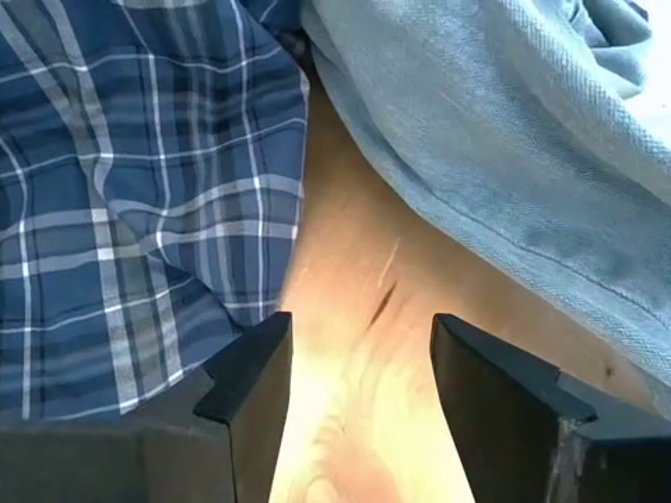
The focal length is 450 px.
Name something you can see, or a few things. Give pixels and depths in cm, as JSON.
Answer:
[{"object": "table", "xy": [338, 308], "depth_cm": 19.4}]

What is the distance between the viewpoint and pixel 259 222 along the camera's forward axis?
7.42 inches

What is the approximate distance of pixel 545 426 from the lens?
0.200 feet

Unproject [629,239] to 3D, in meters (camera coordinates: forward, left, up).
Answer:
(0.151, -0.095, 0.004)

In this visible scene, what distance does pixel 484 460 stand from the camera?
79 millimetres

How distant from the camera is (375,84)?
17.3 cm

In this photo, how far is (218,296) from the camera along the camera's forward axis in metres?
0.180

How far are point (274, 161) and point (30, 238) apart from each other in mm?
104

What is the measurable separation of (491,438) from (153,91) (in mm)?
176

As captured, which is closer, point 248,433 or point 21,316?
point 248,433

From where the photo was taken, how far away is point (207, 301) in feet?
0.594

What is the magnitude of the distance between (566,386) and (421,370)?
0.115m

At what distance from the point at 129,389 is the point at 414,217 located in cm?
15.0

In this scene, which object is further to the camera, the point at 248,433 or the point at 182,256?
the point at 182,256

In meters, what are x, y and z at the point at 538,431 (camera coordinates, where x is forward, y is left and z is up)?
(0.063, -0.028, -0.024)

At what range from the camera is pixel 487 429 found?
7.7cm

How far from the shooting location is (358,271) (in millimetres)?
207
